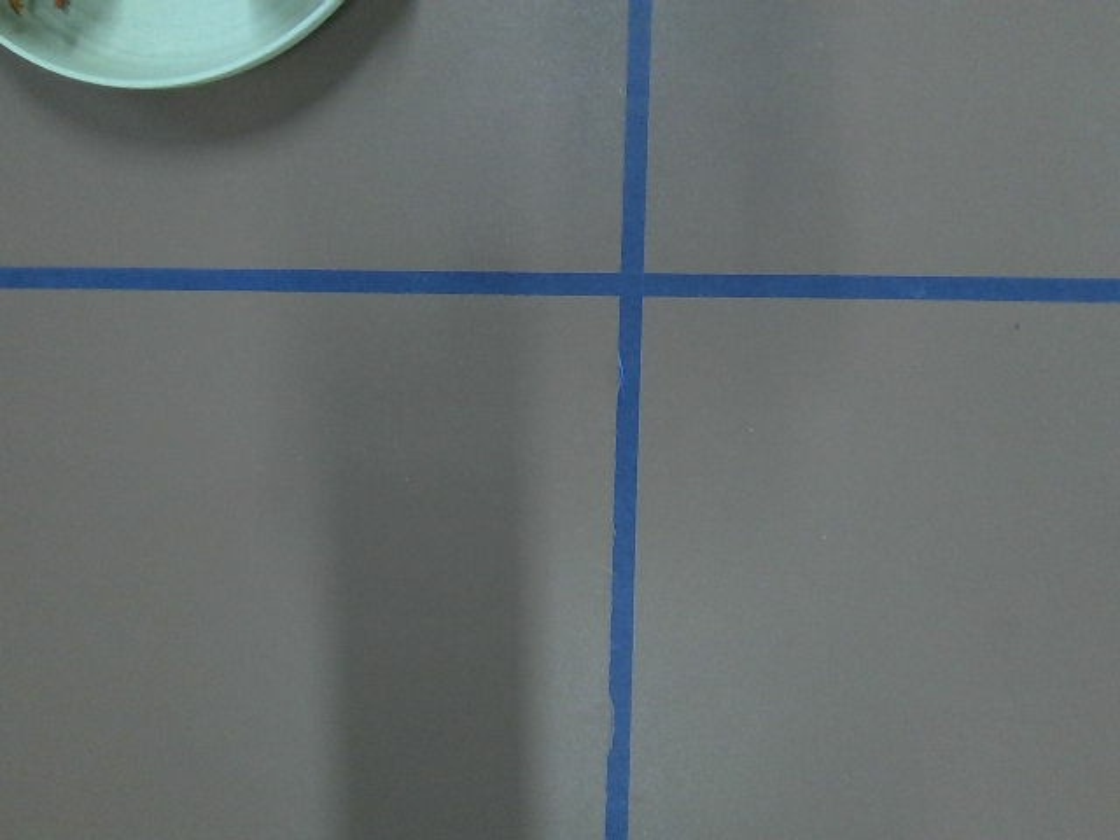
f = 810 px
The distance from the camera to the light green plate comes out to 0.361 m.
